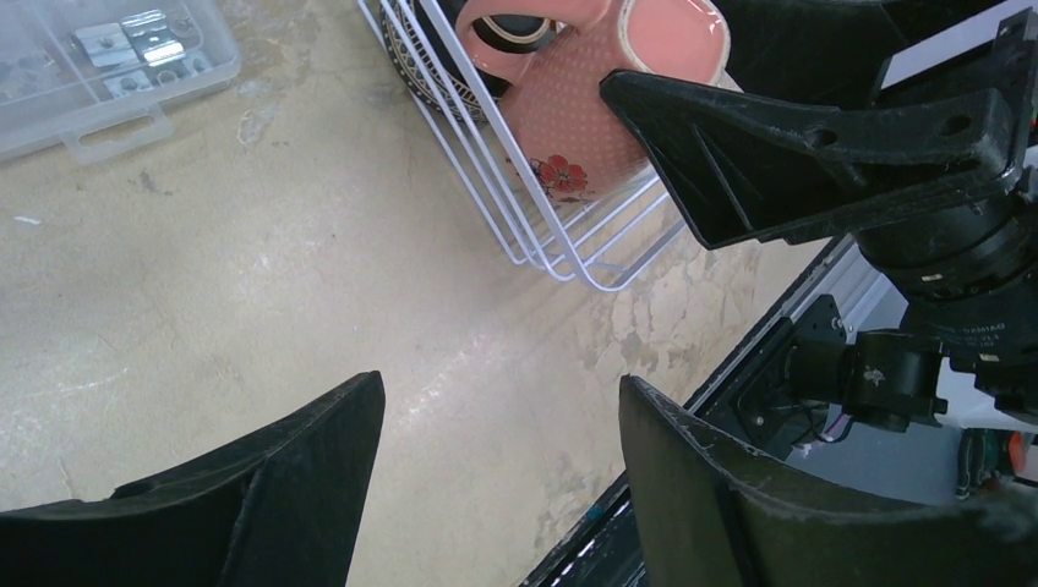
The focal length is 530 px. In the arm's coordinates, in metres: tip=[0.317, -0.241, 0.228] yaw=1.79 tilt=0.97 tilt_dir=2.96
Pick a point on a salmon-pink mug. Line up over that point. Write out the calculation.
Salmon-pink mug: at (661, 37)
Where the gripper would land: (341, 340)
Error right in the image ≈ 0.076 m
Error up in the image ≈ 0.124 m
Image right, in the arm's axes = (cos(yaw), sin(yaw)) = (cos(1.79), sin(1.79)) = (-0.217, 0.976)
Image up, in the arm's axes = (-sin(yaw), cos(yaw)) = (-0.976, -0.217)
Move = error right × image right + error up × image up = 0.076 × (-0.217, 0.976) + 0.124 × (-0.976, -0.217) = (-0.138, 0.047) m
New position = tip + move = (0.317, -0.241) + (-0.138, 0.047) = (0.179, -0.194) m
Length of the move = √((-0.138)² + 0.047²) = 0.146 m
Already lined up (within 0.02 m)? 0.146 ≥ 0.02, so no
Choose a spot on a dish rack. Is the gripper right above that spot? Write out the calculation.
Dish rack: at (593, 241)
Where the gripper would land: (341, 340)
Error right in the image ≈ 0.198 m
Error up in the image ≈ 0.077 m
Image right, in the arm's axes = (cos(yaw), sin(yaw)) = (cos(1.79), sin(1.79)) = (-0.217, 0.976)
Image up, in the arm's axes = (-sin(yaw), cos(yaw)) = (-0.976, -0.217)
Move = error right × image right + error up × image up = 0.198 × (-0.217, 0.976) + 0.077 × (-0.976, -0.217) = (-0.118, 0.177) m
New position = tip + move = (0.317, -0.241) + (-0.118, 0.177) = (0.199, -0.064) m
Length of the move = √((-0.118)² + 0.177²) = 0.213 m
Lined up (within 0.02 m)? 0.213 ≥ 0.02, so no
